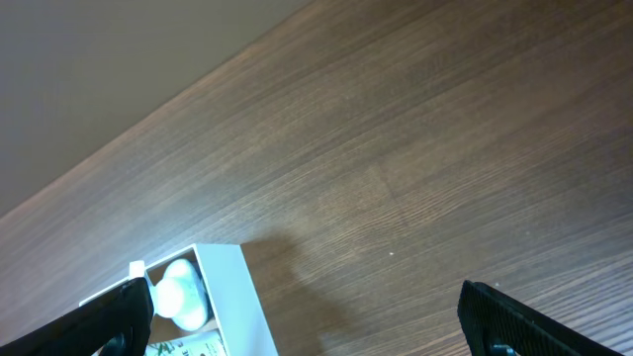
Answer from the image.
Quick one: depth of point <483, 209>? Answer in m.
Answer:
About 0.379 metres.
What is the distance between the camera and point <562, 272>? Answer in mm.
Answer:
Point <562, 272> sits about 343 millimetres away.
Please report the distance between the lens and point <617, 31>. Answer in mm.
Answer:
Depth: 376 millimetres.
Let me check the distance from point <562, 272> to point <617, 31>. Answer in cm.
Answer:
They're about 29.1 centimetres apart.
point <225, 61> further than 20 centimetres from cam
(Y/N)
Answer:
Y.
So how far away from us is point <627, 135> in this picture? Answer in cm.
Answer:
Roughly 35.2 centimetres from the viewpoint.
